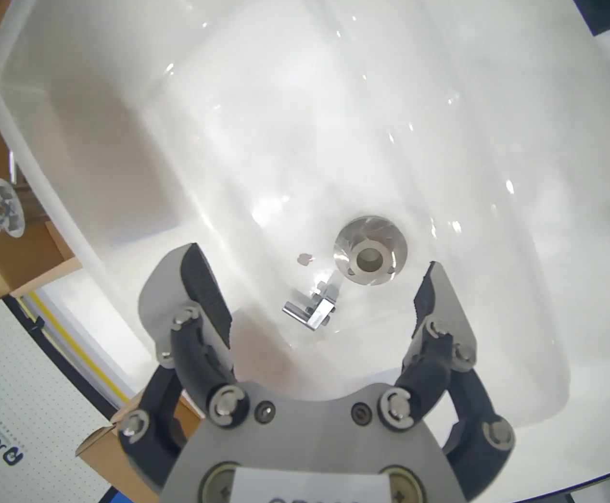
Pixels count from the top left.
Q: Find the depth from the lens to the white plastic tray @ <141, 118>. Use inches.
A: 7.2 in
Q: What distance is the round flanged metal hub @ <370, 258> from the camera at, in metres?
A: 0.177 m
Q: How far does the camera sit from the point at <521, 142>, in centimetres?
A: 14.0 cm
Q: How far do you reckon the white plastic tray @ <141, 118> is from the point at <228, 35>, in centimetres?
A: 9.8 cm
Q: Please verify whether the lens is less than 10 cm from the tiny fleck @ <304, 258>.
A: No
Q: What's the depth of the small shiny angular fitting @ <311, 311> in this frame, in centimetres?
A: 21.1 cm
